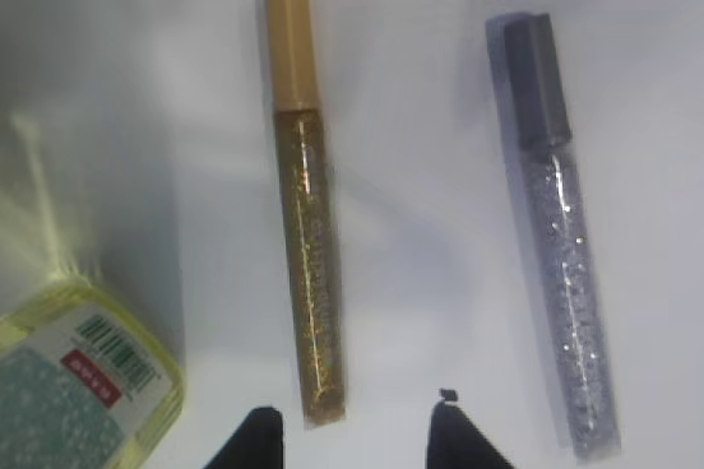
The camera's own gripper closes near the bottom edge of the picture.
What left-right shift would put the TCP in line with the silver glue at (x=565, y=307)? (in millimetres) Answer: Should be 62 millimetres right.
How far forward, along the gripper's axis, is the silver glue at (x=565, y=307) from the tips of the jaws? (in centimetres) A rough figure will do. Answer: The silver glue at (x=565, y=307): 7 centimetres.
